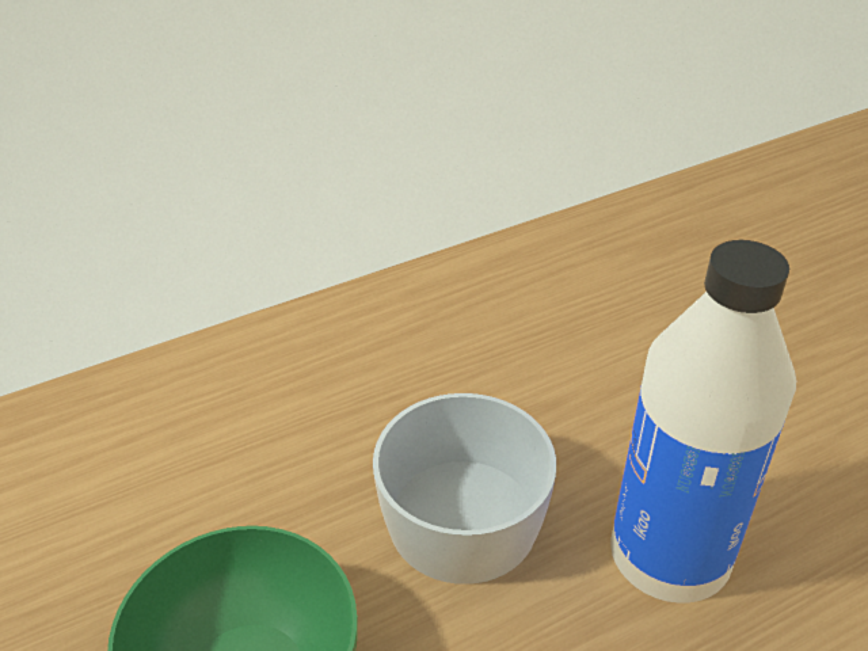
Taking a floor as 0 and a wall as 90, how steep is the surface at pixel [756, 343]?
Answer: 64°
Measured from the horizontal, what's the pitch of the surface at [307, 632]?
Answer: 34°
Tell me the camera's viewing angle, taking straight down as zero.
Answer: 48°
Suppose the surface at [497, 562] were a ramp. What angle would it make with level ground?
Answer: 82°
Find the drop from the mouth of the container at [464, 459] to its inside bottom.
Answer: 4.7 cm
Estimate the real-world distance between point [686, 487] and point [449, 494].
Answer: 14.7 cm
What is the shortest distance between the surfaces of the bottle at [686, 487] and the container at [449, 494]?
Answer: 3.3 cm
